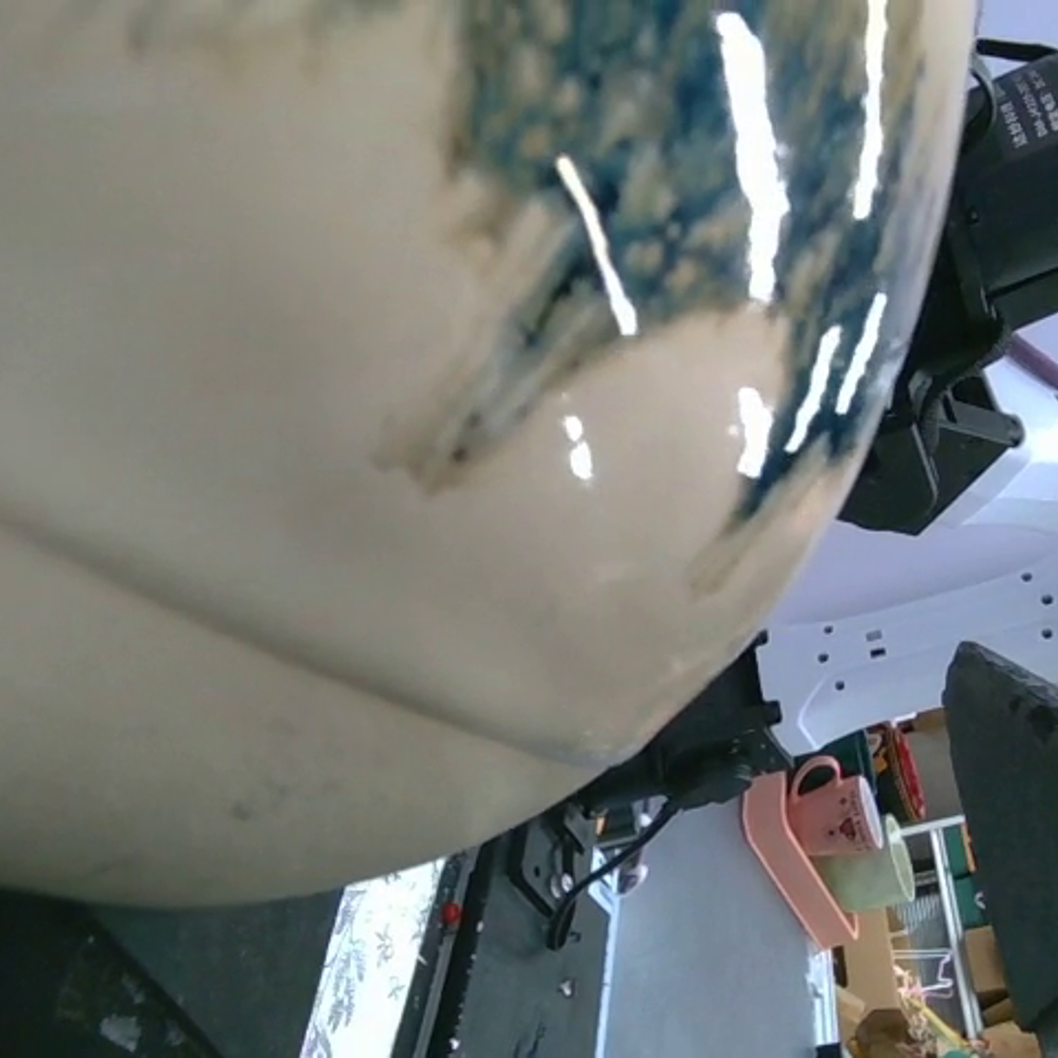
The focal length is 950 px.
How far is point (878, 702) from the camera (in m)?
0.51
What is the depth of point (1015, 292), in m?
0.28
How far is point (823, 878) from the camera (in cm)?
94.1
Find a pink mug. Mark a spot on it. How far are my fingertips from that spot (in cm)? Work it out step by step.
Where the fingertips would meet: at (658, 659), depth ≈ 14.9 cm
Pink mug: at (834, 814), depth ≈ 89.3 cm
Ahead = object depth - fingertip depth = 89.3 - 14.9 = 74.4 cm
Right of the fingertips ≈ 15.5 cm
Down from the fingertips ≈ 24.1 cm
Total distance = √(ahead² + right² + down²) = √(74.4² + 15.5² + 24.1²) = 79.7 cm
